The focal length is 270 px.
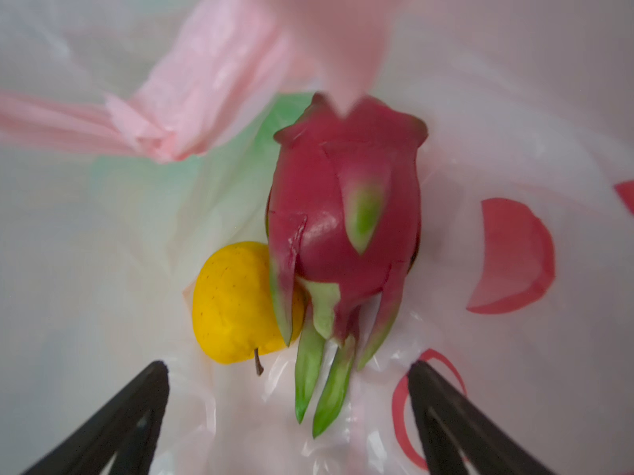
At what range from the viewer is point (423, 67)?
7.85 inches

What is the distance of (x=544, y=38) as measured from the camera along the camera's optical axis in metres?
0.165

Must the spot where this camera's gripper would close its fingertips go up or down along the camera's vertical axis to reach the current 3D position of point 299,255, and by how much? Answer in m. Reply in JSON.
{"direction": "up", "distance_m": 0.039}

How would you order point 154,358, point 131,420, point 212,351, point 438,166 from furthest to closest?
1. point 154,358
2. point 438,166
3. point 212,351
4. point 131,420

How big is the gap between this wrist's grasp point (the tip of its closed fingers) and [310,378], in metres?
0.073

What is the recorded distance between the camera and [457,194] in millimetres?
170

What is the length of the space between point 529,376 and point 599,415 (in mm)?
22

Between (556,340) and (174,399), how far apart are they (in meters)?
0.229

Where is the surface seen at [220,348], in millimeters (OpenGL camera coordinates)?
(-57, -61, -152)

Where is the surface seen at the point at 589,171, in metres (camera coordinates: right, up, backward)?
(0.128, 0.030, -0.143)

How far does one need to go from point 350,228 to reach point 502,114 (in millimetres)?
128

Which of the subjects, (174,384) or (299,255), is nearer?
(299,255)

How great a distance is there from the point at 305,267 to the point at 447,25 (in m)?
0.202

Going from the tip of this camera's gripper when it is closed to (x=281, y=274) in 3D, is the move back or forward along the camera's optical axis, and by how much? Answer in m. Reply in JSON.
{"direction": "forward", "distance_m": 0.027}

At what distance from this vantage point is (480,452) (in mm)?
69

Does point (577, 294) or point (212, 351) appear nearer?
point (577, 294)

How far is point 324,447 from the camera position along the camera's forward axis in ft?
0.558

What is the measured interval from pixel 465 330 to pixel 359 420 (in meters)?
0.077

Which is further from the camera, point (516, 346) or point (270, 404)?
point (270, 404)

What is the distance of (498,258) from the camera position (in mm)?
152

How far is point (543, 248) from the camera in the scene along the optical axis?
0.145 m

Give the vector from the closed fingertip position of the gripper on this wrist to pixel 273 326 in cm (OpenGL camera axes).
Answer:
(-1.3, -0.1, -5.8)

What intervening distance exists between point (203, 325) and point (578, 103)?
0.753 feet

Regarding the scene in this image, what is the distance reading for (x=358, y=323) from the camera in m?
0.148

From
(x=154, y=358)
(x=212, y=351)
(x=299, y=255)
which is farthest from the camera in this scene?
(x=154, y=358)

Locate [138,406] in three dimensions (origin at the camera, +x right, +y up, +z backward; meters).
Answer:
(-0.052, -0.046, -0.074)

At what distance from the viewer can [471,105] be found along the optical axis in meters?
0.177
